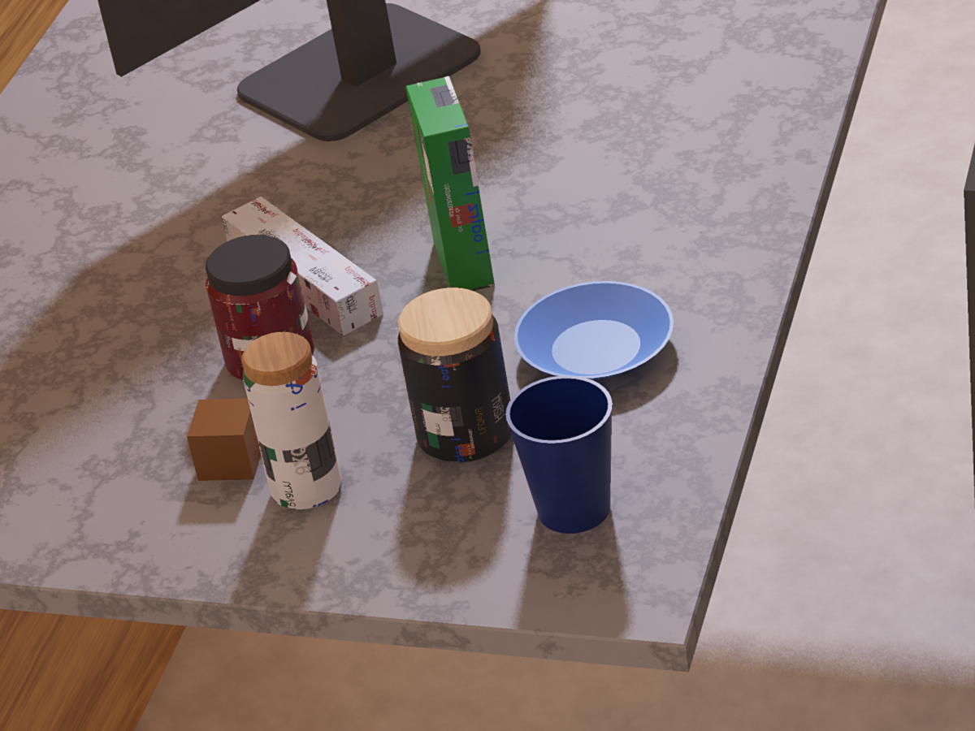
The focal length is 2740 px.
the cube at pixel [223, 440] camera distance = 2.33m
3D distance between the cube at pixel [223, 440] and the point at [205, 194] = 0.46m
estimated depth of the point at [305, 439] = 2.26m
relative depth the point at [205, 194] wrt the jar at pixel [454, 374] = 0.45m
